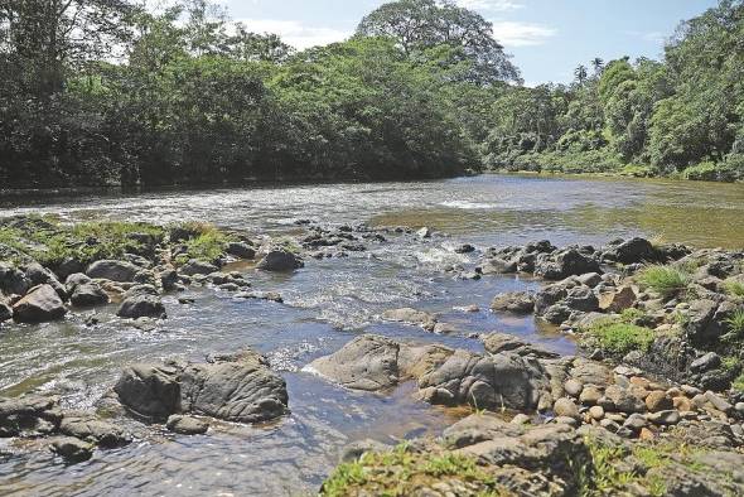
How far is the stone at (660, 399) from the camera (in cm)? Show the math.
Opposite edges: (644, 401), (673, 401)
Real size ≈ 35.7 cm
Apparent size = 673 - 644 = 29 px
Focal length ≈ 630 px
Distance = focal length × real size / apparent size = 630 × 35.7 / 29 = 775.6 cm
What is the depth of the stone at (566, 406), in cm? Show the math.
Opposite edges: (553, 408), (578, 408)
Real size ≈ 32.0 cm
Apparent size = 578 - 553 = 25 px
Distance = focal length × real size / apparent size = 630 × 32.0 / 25 = 806.4 cm
